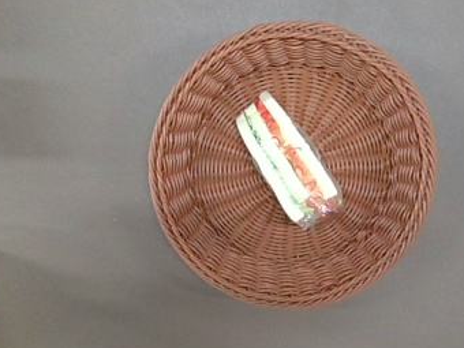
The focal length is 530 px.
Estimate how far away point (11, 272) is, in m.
0.639
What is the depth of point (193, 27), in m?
0.562
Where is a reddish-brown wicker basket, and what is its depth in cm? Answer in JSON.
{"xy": [358, 105], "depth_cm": 56.1}
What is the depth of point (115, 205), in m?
0.613
